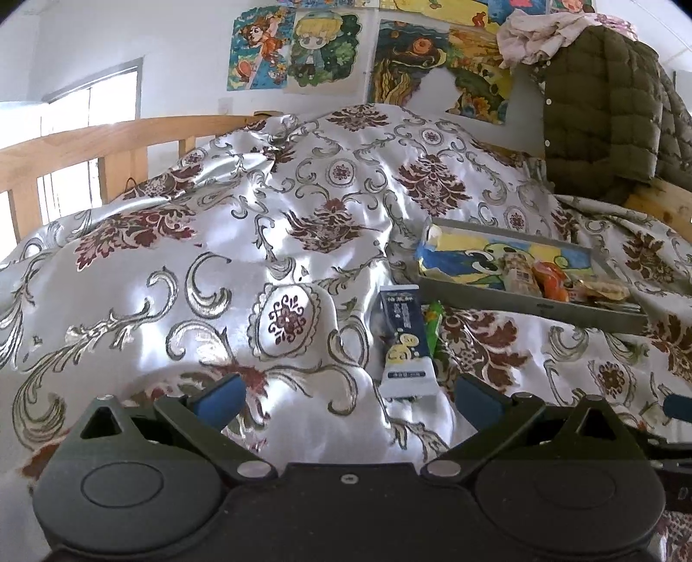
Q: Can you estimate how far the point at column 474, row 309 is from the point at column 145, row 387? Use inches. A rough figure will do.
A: 13 inches
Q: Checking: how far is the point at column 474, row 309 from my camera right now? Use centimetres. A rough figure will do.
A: 36 centimetres
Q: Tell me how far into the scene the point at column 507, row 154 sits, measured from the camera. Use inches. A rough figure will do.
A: 39 inches
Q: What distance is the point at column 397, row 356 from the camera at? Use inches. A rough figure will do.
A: 10 inches
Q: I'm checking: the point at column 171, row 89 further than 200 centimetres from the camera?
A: no
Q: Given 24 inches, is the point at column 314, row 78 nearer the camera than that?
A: no
